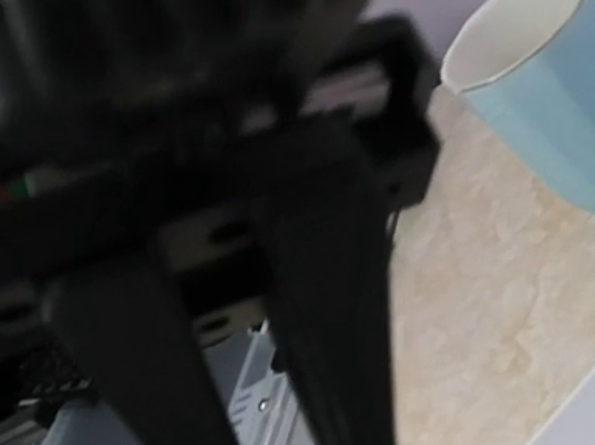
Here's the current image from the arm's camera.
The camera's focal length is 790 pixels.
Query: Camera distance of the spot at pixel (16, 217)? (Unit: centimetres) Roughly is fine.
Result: Looks like 13cm.
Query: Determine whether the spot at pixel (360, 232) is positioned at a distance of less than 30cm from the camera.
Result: Yes
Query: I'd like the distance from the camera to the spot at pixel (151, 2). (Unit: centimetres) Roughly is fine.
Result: About 6cm from the camera.
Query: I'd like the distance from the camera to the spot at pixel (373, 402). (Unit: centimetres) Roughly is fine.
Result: The depth is 13cm.
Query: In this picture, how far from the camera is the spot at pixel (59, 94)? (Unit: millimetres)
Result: I'd estimate 58mm.
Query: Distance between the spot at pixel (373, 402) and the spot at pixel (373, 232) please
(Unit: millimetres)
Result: It comes to 28mm.
